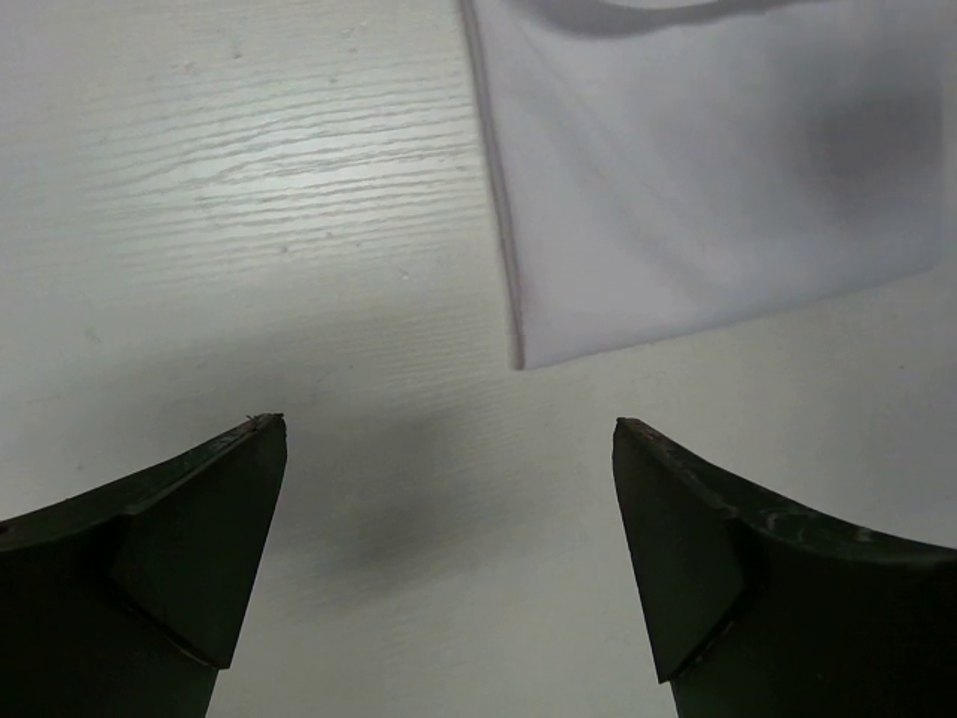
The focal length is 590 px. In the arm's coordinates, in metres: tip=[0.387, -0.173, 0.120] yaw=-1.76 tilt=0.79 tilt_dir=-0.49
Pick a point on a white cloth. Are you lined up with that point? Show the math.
White cloth: at (715, 163)
Where the gripper would land if lowered straight down: (384, 370)
Gap right in the image: about 0.157 m
Gap up in the image: about 0.093 m
Image right, in the arm's axes = (cos(yaw), sin(yaw)) = (cos(-1.76), sin(-1.76)) = (-0.188, -0.982)
Image up, in the arm's axes = (-sin(yaw), cos(yaw)) = (0.982, -0.188)
Move = gap right * image right + gap up * image up = 0.157 * (-0.188, -0.982) + 0.093 * (0.982, -0.188) = (0.062, -0.172) m
Target = tip + move = (0.387, -0.173) + (0.062, -0.172) = (0.449, -0.345) m
Length of the move = sqrt(0.062^2 + (-0.172)^2) = 0.183 m
Lined up (within 0.02 m)? 0.183 >= 0.02, so no
